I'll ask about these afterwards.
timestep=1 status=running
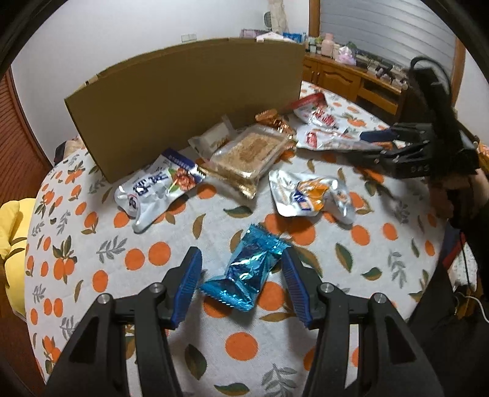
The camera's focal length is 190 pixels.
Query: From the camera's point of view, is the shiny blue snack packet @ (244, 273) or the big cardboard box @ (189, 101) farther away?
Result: The big cardboard box.
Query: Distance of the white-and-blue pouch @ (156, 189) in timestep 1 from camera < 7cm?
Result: No.
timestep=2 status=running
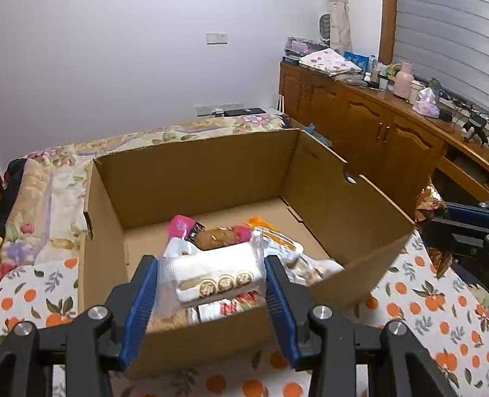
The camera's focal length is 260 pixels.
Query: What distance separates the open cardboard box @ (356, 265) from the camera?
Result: 18.9cm.
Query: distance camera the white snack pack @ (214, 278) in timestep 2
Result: 11.0cm.
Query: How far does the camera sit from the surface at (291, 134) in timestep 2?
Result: 38.5cm.
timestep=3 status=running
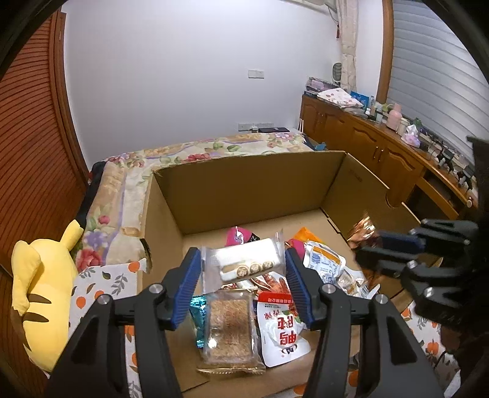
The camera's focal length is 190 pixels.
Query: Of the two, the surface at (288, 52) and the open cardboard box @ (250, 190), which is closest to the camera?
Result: The open cardboard box @ (250, 190).
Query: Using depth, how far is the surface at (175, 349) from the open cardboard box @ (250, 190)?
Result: 22.2cm.
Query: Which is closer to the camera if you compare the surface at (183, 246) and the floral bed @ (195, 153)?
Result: The surface at (183, 246).
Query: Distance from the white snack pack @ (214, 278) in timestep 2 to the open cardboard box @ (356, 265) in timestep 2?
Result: 12.9cm.
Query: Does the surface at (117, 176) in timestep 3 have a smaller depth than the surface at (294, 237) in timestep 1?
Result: No.
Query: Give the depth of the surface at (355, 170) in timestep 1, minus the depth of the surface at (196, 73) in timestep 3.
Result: -121.2cm.
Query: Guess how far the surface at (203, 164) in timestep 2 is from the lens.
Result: 35.4cm.
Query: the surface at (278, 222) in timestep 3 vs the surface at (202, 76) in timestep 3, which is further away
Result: The surface at (202, 76) in timestep 3.
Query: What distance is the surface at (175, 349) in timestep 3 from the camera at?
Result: 10.8cm.
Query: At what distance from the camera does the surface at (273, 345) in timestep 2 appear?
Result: 24.7cm.
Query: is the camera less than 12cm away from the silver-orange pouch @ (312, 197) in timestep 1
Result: No.
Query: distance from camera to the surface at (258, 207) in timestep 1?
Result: 16.3cm.
